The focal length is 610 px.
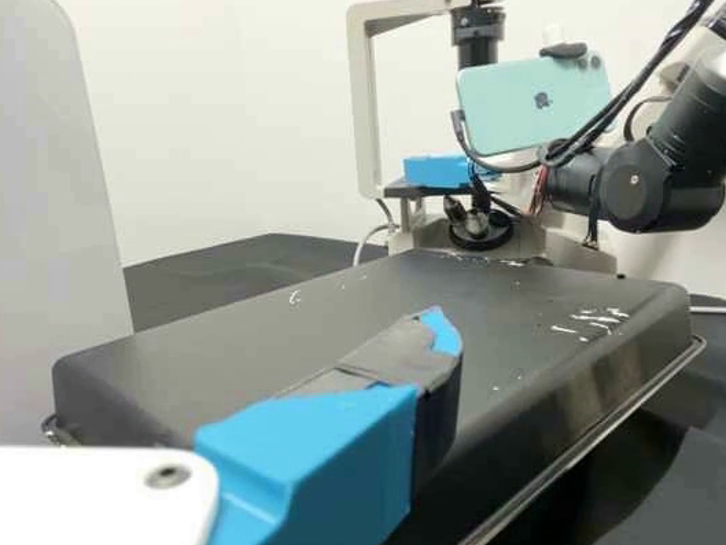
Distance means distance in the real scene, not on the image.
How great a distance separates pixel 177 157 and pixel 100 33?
25.8 cm

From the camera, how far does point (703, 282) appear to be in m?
0.802

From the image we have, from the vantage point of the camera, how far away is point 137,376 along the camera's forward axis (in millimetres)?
353

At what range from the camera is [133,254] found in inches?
46.83

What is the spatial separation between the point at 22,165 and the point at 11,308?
92 millimetres

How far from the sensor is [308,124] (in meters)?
1.261

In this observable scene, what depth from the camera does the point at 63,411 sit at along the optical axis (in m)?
0.381

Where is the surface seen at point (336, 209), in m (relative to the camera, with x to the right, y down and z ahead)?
(-0.054, -0.132, 1.269)

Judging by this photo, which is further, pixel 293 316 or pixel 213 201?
pixel 213 201

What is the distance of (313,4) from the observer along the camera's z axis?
117.9 cm

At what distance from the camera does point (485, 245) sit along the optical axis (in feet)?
2.189

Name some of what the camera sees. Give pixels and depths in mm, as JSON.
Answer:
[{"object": "tray", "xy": [534, 326], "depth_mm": 383}]

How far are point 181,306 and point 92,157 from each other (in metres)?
0.479

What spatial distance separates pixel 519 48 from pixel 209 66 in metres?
0.661

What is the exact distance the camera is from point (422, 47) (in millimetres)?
1067

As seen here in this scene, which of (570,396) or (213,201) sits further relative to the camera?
(213,201)

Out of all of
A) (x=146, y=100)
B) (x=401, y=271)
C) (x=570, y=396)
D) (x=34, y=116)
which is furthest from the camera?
(x=146, y=100)

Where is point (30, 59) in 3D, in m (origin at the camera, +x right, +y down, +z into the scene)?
(-0.214, -0.137, 0.395)
